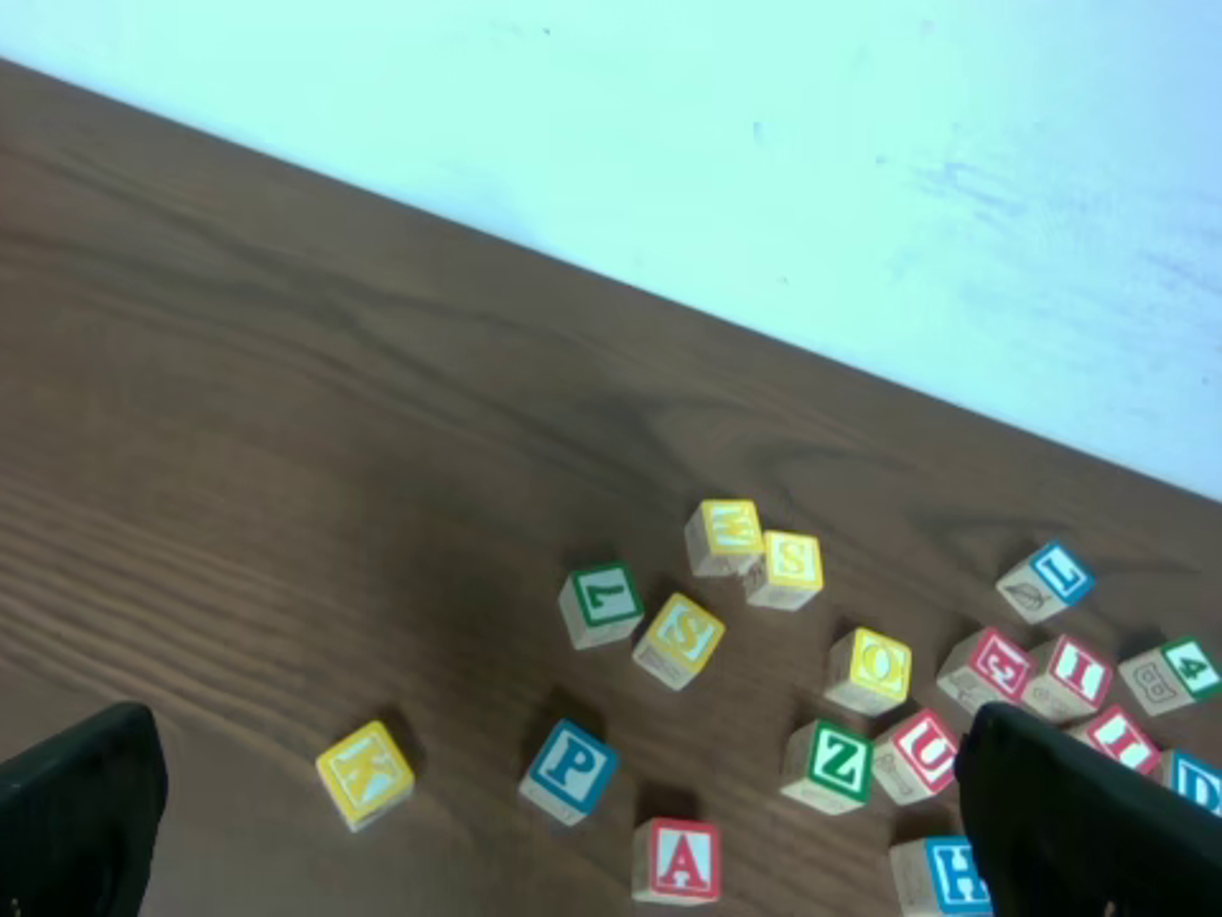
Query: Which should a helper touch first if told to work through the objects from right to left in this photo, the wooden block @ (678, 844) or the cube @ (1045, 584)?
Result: The cube.
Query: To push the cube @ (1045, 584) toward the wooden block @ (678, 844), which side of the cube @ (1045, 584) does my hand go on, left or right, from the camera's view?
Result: Right.
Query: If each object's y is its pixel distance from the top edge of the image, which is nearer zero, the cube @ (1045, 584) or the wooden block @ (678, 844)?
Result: The cube.
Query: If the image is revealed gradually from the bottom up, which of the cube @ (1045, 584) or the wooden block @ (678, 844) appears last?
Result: The cube.
